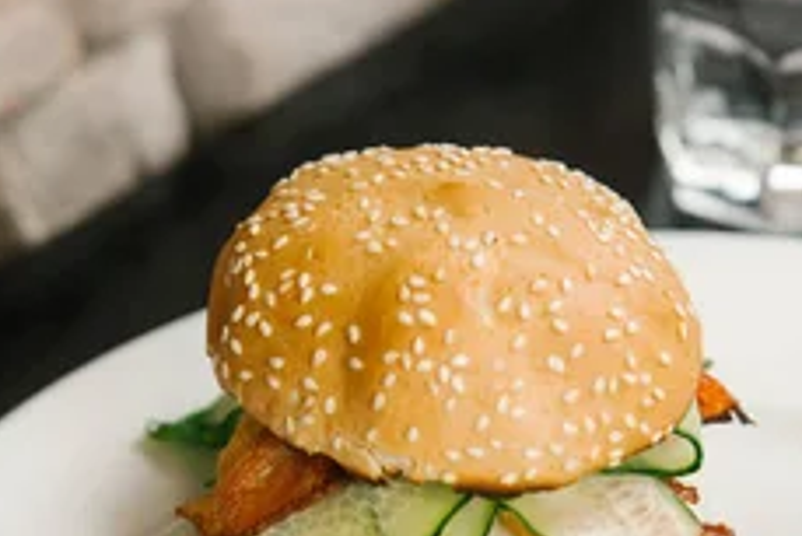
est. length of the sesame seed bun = 3.5 inches
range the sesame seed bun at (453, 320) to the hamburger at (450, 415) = 0.7 inches
